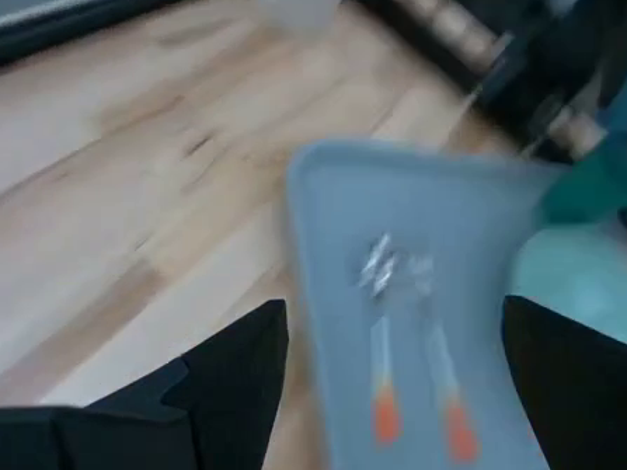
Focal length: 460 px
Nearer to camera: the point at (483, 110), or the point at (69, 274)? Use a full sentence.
Between the point at (483, 110) and the point at (69, 274), the lens is nearest to the point at (69, 274).
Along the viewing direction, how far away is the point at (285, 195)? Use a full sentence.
Relative to the camera, the point at (285, 195) sits at a depth of 43.4 cm.
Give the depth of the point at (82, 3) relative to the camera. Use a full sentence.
The distance between the lens and the point at (82, 3) is 44.0 cm.
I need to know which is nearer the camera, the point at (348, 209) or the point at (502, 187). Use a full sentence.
From the camera's viewpoint, the closer of the point at (348, 209) and the point at (502, 187) is the point at (348, 209).
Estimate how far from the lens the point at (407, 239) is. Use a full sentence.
The distance between the lens and the point at (407, 239) is 45.8 cm.
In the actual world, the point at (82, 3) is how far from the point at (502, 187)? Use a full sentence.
The segment joining the point at (82, 3) and the point at (502, 187) has a length of 49.5 cm.
